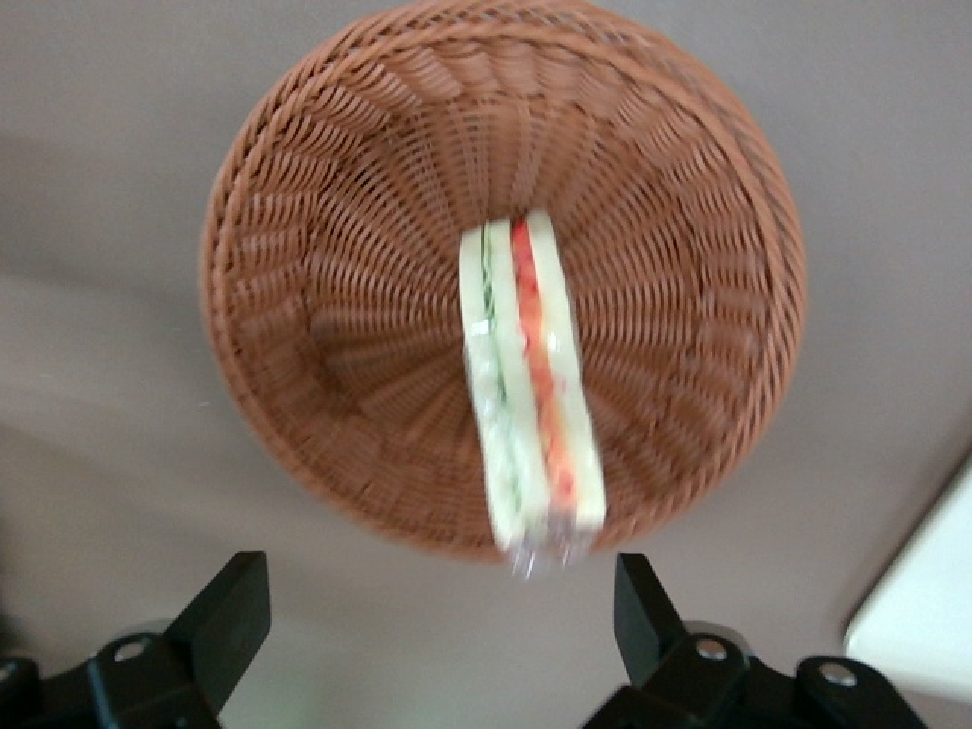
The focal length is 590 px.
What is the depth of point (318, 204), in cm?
31.0
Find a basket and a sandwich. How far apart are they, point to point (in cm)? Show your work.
Basket: at (306, 199), depth ≈ 30.3 cm
Sandwich: at (530, 401), depth ≈ 25.7 cm
Gap in the image plane ≈ 15.2 cm
Depth gap = 30.3 - 25.7 = 4.6 cm
Distance = sqrt(gap in the image plane^2 + depth gap^2) = sqrt(15.2^2 + 4.6^2) = 15.9 cm
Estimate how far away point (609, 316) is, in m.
0.321
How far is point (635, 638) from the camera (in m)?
0.124
